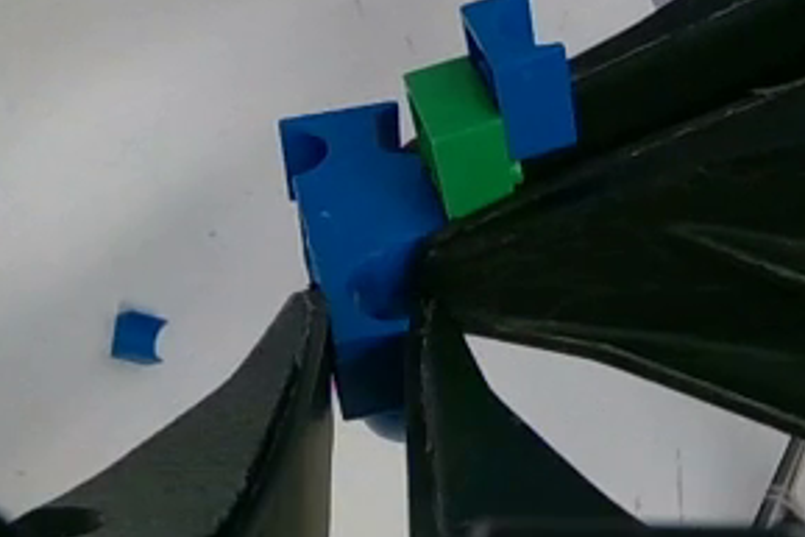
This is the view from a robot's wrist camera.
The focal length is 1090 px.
If the robot grabbed the tiny blue lego near (x=132, y=335) when it meant to grab the green lego near (x=460, y=132), did it err to the left or right?
[1] right
[2] left

[2]

If a tracker's offset is estimated x minus true x (rightward positive), and it put the estimate on the tiny blue lego near (x=132, y=335) when the truth was the green lego near (x=460, y=132), is the offset negative or positive?
[1] negative
[2] positive

[1]

If paint floods the photo upward from the bottom, does the green lego near (x=460, y=132) stay clear of it longer than the tiny blue lego near (x=132, y=335)?
[1] no
[2] yes

[2]

If a level laser beam moves downward across the image from its top, which of the tiny blue lego near (x=132, y=335) or the green lego near (x=460, y=132) does it cross first?
[1] the tiny blue lego
[2] the green lego

[2]

